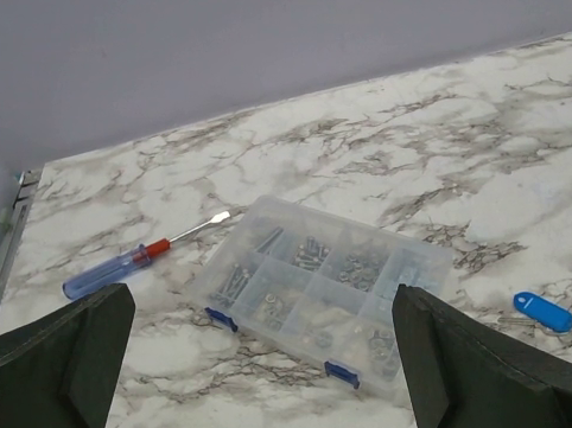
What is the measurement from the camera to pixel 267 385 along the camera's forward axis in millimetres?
388

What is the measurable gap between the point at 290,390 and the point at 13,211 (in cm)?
49.5

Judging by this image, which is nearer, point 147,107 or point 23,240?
point 23,240

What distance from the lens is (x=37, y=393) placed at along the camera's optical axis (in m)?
0.09

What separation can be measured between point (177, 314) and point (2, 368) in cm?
38.6

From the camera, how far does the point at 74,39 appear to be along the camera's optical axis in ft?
1.92

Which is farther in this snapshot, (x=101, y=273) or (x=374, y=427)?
(x=101, y=273)

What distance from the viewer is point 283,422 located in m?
0.36

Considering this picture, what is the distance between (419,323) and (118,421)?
35.3 centimetres

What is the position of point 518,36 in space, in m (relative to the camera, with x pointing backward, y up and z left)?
(-0.661, 0.249, -0.325)

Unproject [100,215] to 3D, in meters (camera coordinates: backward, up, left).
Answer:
(-0.580, -0.002, 0.233)

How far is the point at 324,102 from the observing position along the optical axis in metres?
0.65

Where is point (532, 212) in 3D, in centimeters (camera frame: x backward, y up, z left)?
(-45.9, 0.1, -24.3)

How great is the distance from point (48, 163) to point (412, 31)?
1.815ft

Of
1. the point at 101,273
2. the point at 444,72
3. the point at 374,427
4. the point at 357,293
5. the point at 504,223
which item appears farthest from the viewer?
the point at 444,72

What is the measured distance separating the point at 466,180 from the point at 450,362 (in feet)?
1.43

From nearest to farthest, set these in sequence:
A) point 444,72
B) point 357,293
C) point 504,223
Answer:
point 357,293 → point 504,223 → point 444,72

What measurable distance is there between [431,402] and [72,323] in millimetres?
91

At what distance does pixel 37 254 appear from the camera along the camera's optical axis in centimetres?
55.4

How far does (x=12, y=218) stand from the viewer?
63.8 cm

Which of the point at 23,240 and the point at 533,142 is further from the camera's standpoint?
the point at 23,240

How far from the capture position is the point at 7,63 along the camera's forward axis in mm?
592

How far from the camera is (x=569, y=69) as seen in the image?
0.60 m
